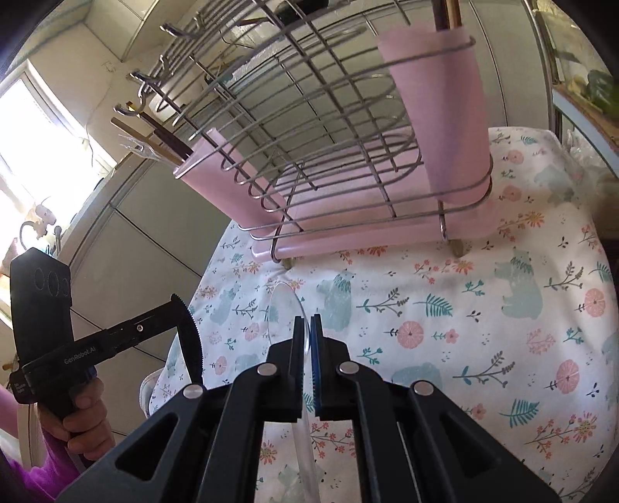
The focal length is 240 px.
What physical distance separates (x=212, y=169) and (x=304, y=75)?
2.794 feet

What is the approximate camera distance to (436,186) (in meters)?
0.15

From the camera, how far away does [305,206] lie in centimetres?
26.0

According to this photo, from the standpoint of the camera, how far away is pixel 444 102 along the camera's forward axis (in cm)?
8.8

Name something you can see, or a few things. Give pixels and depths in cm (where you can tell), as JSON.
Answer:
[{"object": "clear plastic spoon", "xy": [284, 310]}, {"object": "thin black serrated knife", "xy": [192, 337], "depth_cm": 17.5}]

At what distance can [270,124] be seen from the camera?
991mm

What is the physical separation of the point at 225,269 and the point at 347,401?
314 mm

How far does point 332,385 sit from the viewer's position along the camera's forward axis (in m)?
0.08

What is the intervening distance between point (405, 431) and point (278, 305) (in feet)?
0.66

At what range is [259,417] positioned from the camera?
6.1 centimetres

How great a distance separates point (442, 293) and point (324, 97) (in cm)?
94.7

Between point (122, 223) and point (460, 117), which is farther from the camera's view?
point (122, 223)

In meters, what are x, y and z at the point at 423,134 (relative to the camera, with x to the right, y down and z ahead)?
(0.070, -0.078, 0.117)

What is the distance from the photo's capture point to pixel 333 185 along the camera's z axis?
25.2 centimetres

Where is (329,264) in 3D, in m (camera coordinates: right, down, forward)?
(0.022, 0.001, 0.246)

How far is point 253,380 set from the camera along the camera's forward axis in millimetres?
73

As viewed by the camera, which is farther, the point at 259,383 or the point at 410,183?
the point at 410,183

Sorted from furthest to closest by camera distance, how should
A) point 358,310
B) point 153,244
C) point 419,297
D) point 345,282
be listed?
point 153,244 → point 345,282 → point 358,310 → point 419,297
